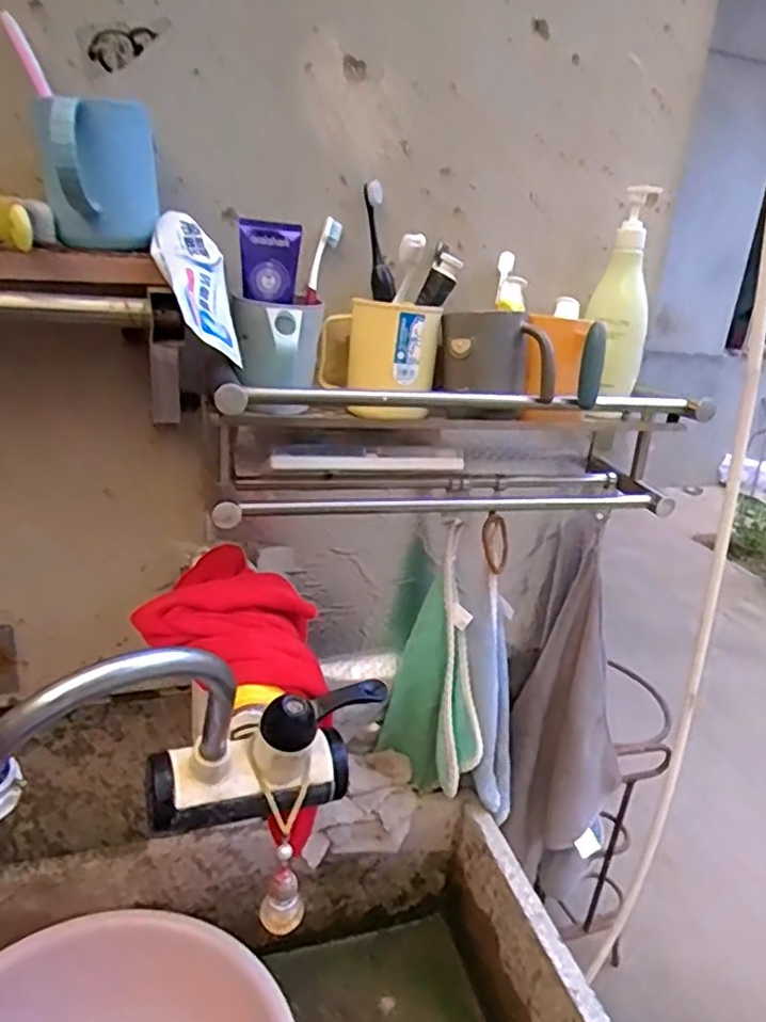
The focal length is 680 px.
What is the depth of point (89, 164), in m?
0.473
